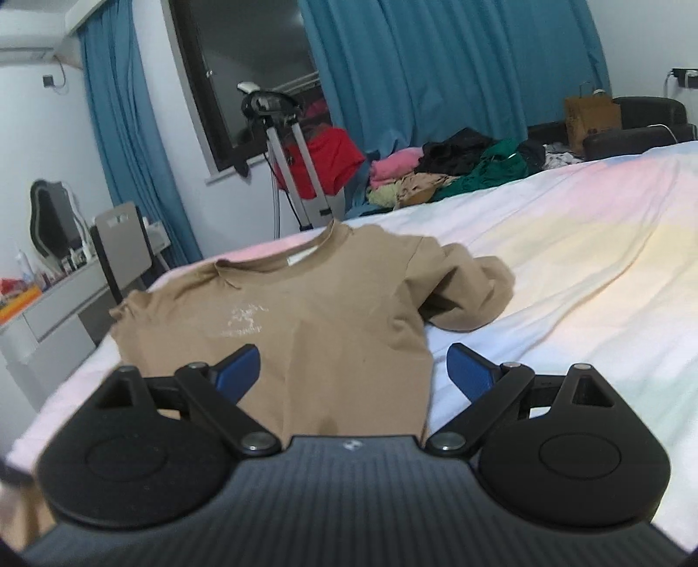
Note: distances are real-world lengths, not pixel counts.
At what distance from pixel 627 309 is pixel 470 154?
1.12 m

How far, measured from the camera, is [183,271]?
675 mm

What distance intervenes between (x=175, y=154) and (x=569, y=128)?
7.171 feet

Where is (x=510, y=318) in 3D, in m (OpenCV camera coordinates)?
(0.140, 0.043, 0.264)

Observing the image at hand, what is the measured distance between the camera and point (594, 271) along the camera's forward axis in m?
0.27

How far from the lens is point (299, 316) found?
1.134 ft

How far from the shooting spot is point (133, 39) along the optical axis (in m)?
1.26

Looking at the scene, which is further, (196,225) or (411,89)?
(196,225)

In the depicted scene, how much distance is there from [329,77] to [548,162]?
1048 millimetres

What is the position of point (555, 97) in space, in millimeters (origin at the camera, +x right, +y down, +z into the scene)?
(1072, -917, 1294)

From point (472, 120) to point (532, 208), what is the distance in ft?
4.05

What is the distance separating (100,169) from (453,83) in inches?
84.73

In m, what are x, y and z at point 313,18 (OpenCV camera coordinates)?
(-0.199, -1.224, 1.212)

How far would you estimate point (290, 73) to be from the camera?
1.54 metres

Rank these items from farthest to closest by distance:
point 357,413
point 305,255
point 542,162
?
1. point 542,162
2. point 305,255
3. point 357,413

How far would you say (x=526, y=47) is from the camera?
3.911ft

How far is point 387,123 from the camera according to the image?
4.719 ft

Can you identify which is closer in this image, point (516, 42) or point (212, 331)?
point (212, 331)

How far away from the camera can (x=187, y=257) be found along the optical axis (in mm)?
1818

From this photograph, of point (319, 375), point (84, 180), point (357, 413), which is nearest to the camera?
point (357, 413)

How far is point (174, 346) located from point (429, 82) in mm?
1550

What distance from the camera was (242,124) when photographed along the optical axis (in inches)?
66.28
